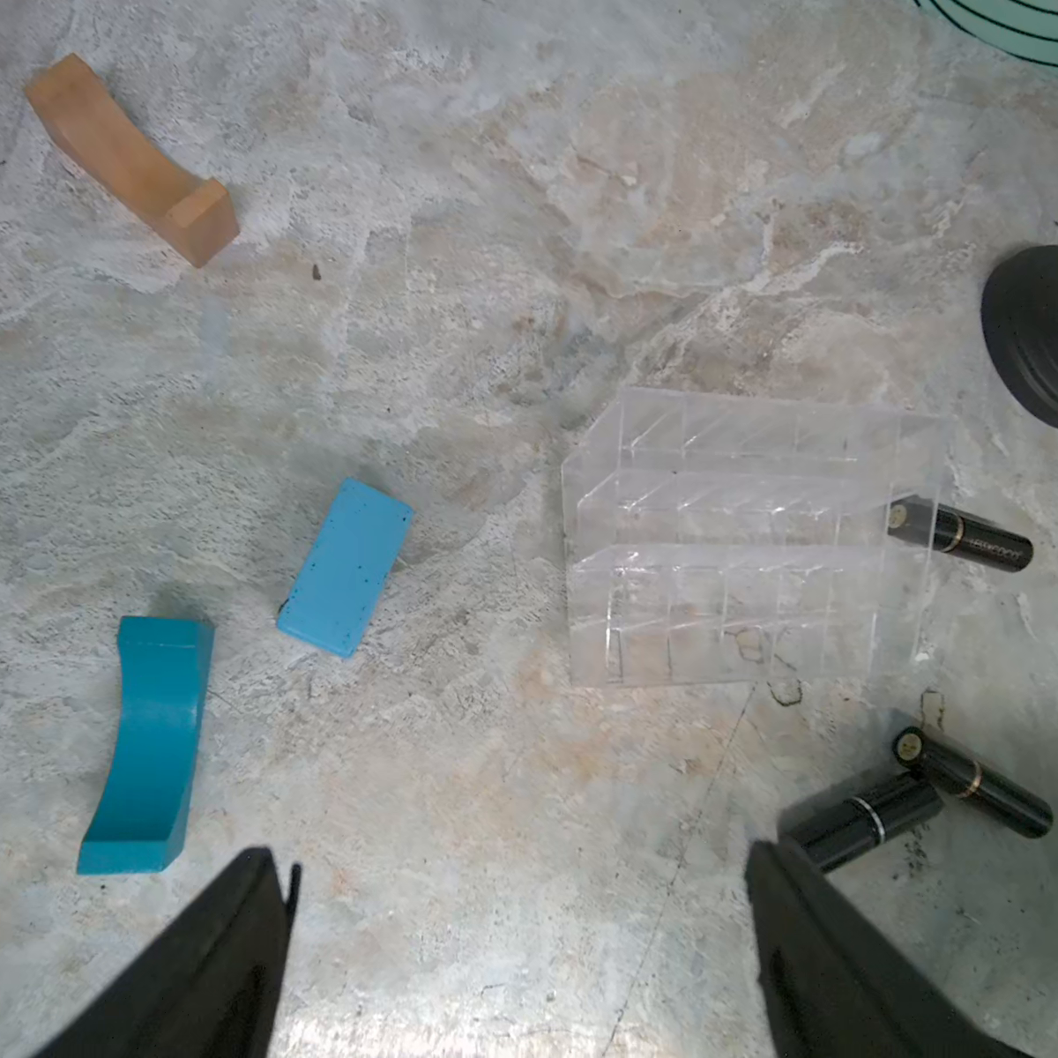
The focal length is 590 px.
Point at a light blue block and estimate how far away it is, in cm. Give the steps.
Location: (325, 611)
Edges: (310, 551), (383, 586)
Size in pixels = sqrt((383 - 310)^2 + (586 - 551)^2) = 81 px
Real size: about 2.8 cm
Distance from the camera = focal length * real size / size in pixels = 590 * 2.8 / 81 = 20.4 cm
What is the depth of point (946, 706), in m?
0.30
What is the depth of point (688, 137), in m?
0.33
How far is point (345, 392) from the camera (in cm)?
25.4
